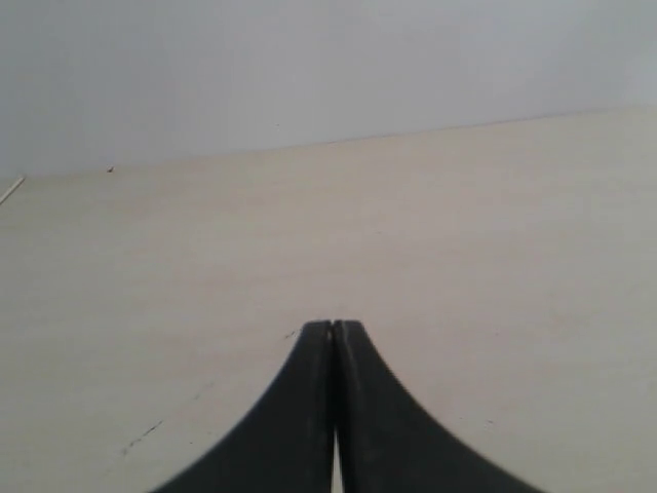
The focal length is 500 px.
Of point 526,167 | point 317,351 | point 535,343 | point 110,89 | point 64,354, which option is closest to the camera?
point 317,351

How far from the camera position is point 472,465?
0.063m

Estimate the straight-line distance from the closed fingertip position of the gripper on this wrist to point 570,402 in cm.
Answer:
25.0

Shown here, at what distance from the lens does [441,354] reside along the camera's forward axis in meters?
0.349

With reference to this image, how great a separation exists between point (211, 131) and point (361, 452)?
630mm

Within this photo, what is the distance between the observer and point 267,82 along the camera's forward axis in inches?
24.85

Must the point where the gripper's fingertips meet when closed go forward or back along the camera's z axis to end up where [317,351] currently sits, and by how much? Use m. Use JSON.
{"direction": "back", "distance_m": 0.021}

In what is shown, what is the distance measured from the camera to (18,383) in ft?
1.203

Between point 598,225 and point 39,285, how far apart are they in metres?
0.510

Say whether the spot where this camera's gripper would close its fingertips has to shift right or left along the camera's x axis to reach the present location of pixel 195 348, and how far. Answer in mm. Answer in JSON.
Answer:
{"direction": "left", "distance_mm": 99}

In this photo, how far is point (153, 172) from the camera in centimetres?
65.3

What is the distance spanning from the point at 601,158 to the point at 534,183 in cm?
9.6

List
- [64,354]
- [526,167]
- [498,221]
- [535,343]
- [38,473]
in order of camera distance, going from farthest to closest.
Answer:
[526,167], [498,221], [64,354], [535,343], [38,473]

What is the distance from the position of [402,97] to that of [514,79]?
0.145 meters

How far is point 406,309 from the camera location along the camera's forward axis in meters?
0.391

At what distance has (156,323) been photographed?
407 mm

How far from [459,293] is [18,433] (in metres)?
0.322

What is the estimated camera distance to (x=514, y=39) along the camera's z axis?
62.6 cm

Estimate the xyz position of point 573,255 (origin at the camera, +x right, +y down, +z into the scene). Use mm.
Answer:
(207, 26, 427)

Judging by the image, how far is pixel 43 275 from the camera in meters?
0.477

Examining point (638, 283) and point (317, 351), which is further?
point (638, 283)

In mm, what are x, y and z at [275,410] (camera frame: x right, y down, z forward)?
(-8, 29, 79)

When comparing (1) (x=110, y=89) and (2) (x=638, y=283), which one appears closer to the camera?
(2) (x=638, y=283)

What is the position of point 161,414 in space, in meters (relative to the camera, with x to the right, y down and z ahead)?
(-0.107, 0.124, 0.331)

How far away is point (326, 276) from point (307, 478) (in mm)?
375

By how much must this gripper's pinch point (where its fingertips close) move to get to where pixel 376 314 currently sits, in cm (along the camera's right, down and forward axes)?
(3.7, 3.8, 26.9)
